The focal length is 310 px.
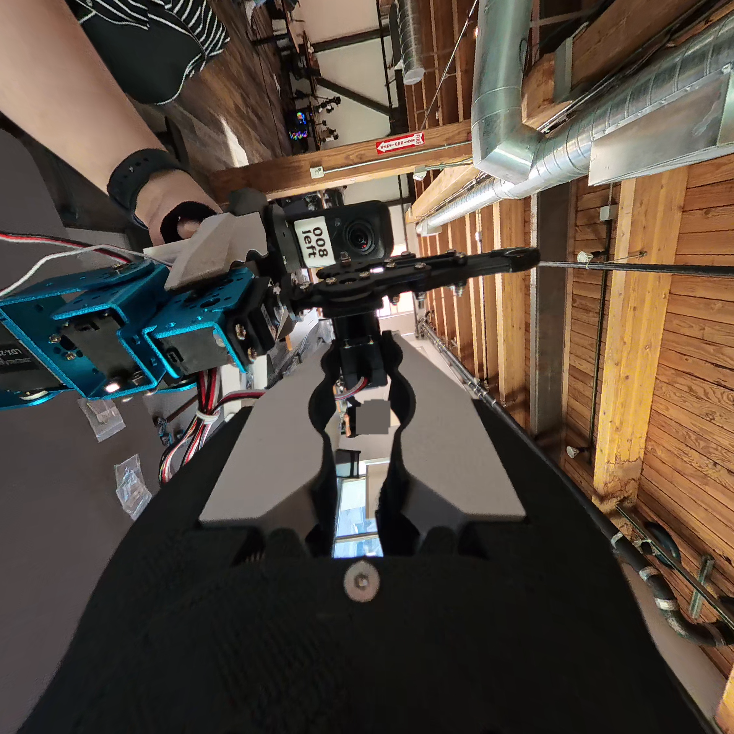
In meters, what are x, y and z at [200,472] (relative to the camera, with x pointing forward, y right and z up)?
(0.073, -0.039, -0.025)

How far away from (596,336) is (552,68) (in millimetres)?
2089

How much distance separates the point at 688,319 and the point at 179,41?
311.2 cm

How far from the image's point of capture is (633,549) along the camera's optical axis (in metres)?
2.314

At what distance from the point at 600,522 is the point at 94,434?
11.213ft

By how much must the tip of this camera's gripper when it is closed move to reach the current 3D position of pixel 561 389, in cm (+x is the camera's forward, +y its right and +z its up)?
(337.5, 222.9, -26.9)

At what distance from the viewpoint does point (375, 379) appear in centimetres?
13.6

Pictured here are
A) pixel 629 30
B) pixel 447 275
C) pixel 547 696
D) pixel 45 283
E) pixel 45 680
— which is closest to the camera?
pixel 547 696

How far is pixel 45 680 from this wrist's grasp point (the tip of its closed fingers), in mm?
484

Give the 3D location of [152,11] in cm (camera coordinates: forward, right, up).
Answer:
(108.5, -75.5, 125.4)

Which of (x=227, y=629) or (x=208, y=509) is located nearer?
(x=227, y=629)

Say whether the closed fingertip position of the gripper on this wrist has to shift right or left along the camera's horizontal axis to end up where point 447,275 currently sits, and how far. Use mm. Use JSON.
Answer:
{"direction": "right", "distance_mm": 33}

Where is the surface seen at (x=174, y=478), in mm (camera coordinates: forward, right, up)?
(72, -45, -26)

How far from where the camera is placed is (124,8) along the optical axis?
1038 millimetres

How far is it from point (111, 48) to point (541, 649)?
6.036 feet

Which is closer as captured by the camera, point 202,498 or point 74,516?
point 202,498

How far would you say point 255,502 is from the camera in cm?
6.6

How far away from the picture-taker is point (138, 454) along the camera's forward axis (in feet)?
1.520

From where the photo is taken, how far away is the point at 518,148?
7.370 feet

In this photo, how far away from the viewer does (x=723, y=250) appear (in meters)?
1.759

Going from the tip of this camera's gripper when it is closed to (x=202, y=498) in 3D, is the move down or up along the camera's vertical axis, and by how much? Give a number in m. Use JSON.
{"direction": "down", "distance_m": 0.042}

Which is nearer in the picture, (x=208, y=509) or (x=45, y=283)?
(x=208, y=509)

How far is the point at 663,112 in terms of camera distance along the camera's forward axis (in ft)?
4.229

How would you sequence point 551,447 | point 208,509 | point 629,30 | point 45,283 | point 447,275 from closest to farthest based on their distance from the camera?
point 208,509, point 447,275, point 45,283, point 629,30, point 551,447

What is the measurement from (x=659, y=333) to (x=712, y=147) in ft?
4.861

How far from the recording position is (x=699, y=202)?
184.3cm

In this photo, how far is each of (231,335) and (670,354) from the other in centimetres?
303.2
